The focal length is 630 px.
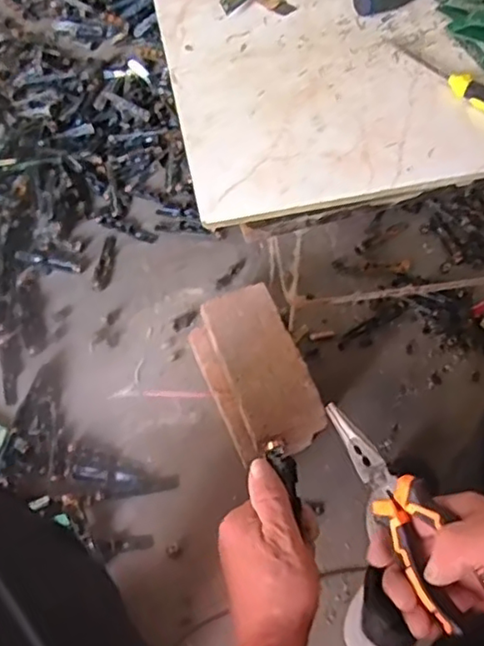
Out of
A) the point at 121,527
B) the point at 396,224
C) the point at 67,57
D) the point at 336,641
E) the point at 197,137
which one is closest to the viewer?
the point at 197,137

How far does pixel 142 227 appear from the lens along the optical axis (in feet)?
3.372

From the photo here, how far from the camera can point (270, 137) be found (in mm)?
538

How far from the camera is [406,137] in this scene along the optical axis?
0.534 meters

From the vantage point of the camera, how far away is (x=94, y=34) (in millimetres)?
1205

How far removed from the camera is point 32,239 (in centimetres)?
100.5

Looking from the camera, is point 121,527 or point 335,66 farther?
point 121,527

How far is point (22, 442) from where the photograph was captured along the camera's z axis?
2.810 ft

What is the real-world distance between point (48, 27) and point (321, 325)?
2.547 ft

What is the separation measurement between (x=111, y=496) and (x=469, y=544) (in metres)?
0.579

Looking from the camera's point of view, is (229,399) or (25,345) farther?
(25,345)

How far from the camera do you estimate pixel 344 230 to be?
1.002 metres

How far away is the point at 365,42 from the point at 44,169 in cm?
62.0

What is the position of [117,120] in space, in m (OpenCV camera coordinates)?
(-0.212, -0.346, 1.102)

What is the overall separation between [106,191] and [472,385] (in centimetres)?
65.6

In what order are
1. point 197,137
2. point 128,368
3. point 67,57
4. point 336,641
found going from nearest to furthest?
point 197,137 < point 336,641 < point 128,368 < point 67,57

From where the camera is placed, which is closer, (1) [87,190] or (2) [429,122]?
(2) [429,122]

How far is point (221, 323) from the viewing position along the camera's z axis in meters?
0.860

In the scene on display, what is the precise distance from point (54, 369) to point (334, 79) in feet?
1.882

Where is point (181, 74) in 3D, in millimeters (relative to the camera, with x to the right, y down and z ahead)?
(-54, -222, 576)

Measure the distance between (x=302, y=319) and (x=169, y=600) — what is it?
447 millimetres

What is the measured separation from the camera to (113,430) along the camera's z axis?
86.9 centimetres

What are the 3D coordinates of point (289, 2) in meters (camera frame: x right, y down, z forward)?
(0.046, -0.307, 0.614)
